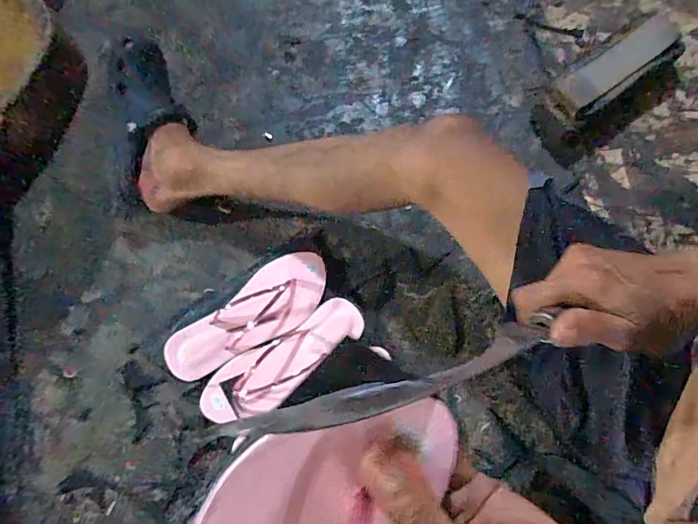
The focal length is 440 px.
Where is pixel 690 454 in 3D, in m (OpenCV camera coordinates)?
(0.263, 0.149, 0.319)

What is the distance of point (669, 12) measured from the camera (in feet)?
2.14

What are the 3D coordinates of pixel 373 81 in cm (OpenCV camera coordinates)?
(4.2, -29.4, 72.1)

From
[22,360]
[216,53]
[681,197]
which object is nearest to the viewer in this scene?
[681,197]

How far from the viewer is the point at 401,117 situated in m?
0.71

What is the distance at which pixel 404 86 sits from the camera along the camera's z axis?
0.72 meters

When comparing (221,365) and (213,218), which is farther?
(213,218)

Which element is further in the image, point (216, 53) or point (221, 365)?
point (216, 53)

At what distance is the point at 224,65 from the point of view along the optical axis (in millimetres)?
761

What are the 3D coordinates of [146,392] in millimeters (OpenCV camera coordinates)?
(-283, 184, 652)

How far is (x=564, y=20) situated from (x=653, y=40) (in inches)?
5.44

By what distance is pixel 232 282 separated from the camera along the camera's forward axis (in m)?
0.68

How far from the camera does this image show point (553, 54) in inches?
26.82

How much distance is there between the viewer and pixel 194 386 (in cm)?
64.5

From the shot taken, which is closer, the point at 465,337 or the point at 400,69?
the point at 465,337

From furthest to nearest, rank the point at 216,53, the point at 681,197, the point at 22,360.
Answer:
the point at 216,53, the point at 22,360, the point at 681,197

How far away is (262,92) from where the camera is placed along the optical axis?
2.454 feet

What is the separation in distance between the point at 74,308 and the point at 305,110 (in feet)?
1.50

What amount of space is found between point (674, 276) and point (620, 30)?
532 millimetres

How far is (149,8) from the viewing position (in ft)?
2.79

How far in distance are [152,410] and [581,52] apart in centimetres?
82.7

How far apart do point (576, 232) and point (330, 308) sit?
370 mm

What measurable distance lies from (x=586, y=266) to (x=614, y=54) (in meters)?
0.51
